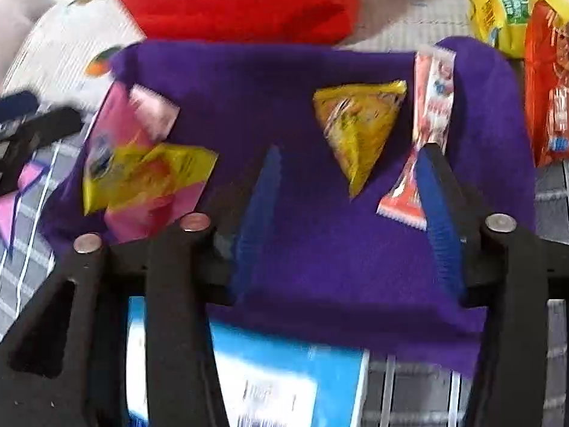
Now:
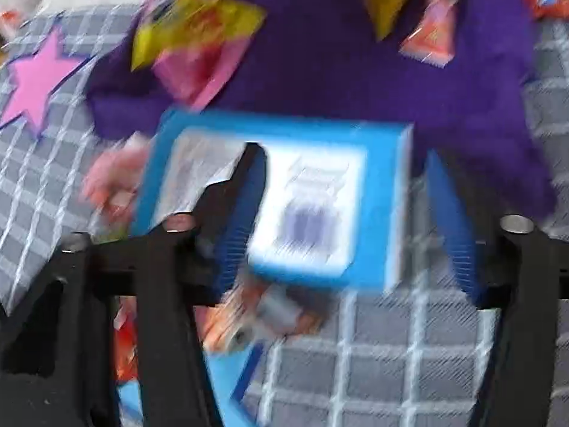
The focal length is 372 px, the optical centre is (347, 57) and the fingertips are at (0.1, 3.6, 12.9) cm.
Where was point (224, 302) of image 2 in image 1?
out of view
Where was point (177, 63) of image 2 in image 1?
[126, 218]
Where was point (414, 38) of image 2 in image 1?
[394, 200]
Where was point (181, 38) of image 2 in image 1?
[126, 193]
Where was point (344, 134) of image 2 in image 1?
[298, 356]
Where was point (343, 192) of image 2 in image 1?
[297, 416]
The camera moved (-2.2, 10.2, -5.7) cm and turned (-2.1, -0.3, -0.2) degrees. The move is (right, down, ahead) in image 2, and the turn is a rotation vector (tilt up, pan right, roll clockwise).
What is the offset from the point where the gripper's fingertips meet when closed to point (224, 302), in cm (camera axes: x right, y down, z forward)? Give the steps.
Same point in image 1: out of view, so can't triangulate
Depth by eye ≈ 14.4 cm
Right of the camera ≈ -6.0 cm
Down from the camera ≈ 11.9 cm
Offset = (right, down, depth) − fingertips = (-6.0, 11.9, 14.4) − (0.1, 3.6, 12.9) = (-6.1, 8.3, 1.5) cm
Between the fingers? no
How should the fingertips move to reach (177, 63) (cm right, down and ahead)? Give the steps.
Same point in image 1: (126, 218)
Lens distortion: too large to triangulate
Depth by eye ≈ 26.8 cm
Right of the camera ≈ -13.3 cm
Down from the camera ≈ 0.5 cm
Offset = (right, down, depth) − fingertips = (-13.3, 0.5, 26.8) − (0.1, 3.6, 12.9) = (-13.4, -3.1, 13.9) cm
Between the fingers? no
